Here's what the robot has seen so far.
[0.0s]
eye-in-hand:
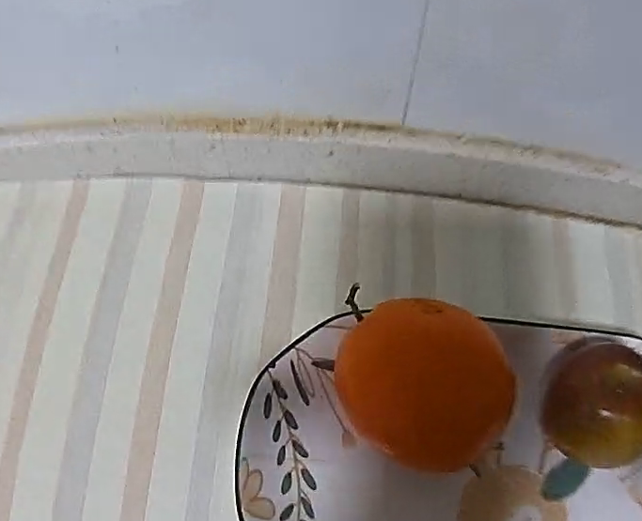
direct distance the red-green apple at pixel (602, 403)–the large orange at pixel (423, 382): 9.1 cm
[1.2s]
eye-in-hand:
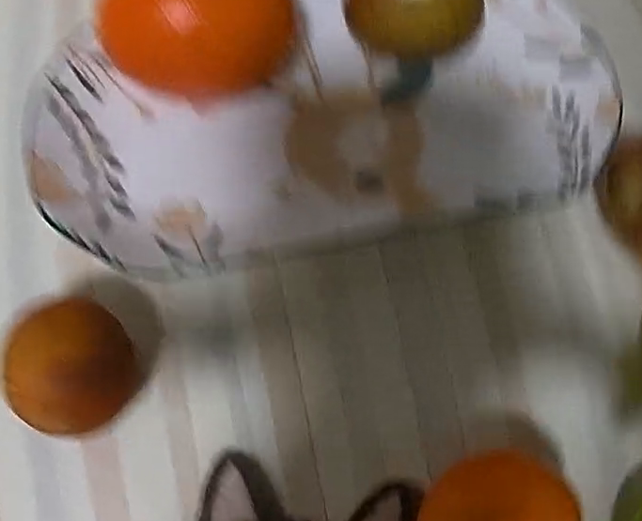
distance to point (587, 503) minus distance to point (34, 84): -6.6 cm
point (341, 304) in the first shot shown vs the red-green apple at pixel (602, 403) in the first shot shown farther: point (341, 304) in the first shot shown
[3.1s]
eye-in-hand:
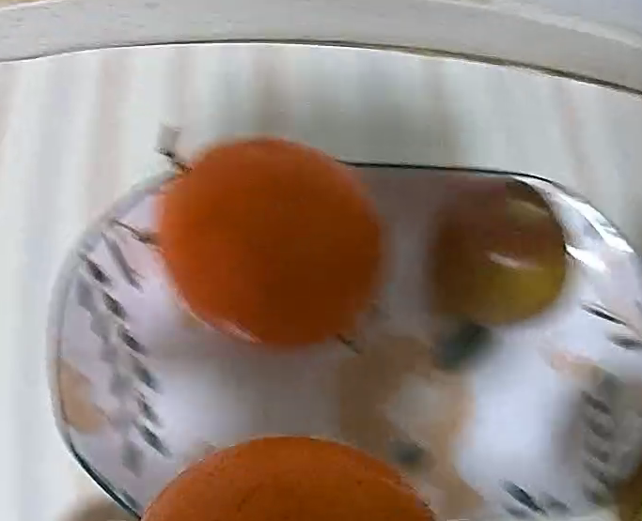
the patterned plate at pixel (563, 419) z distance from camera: 24.4 cm
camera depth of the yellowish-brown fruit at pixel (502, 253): 21.0 cm
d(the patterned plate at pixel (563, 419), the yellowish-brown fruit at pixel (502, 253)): 9.3 cm
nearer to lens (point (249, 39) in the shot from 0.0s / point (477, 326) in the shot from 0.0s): point (477, 326) in the shot from 0.0s
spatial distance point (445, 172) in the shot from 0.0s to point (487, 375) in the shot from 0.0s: 15.3 cm
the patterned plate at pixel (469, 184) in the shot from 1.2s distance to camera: 23.8 cm
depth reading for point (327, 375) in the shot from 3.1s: 23.6 cm
